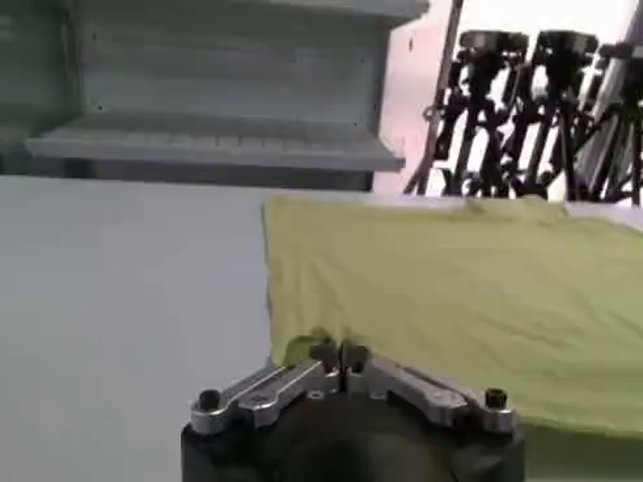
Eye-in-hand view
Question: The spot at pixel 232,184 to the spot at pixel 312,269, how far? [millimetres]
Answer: 1023

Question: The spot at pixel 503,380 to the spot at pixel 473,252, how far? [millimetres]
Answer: 208

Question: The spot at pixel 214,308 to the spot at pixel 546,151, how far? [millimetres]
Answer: 1520

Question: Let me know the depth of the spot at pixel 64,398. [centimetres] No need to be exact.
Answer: 24

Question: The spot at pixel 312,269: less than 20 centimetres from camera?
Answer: no

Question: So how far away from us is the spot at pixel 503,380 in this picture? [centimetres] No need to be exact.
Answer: 28

